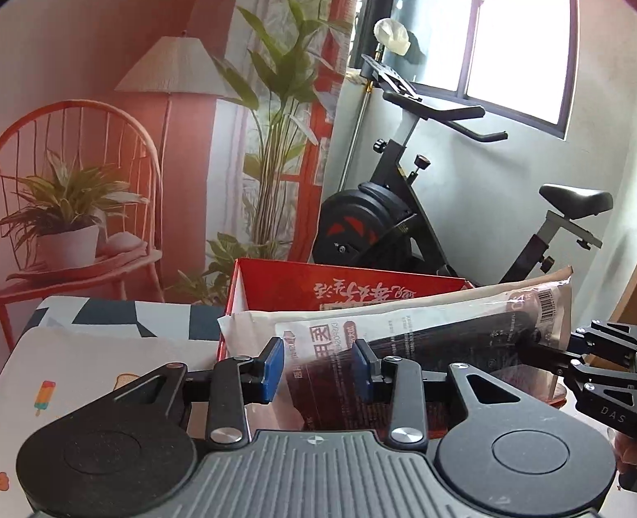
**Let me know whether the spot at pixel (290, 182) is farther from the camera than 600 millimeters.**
yep

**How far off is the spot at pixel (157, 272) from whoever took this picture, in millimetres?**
about 656 millimeters

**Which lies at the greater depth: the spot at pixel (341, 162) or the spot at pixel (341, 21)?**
the spot at pixel (341, 162)

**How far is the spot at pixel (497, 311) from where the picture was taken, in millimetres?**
about 171 millimeters

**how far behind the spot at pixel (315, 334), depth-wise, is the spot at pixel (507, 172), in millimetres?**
about 831 millimeters

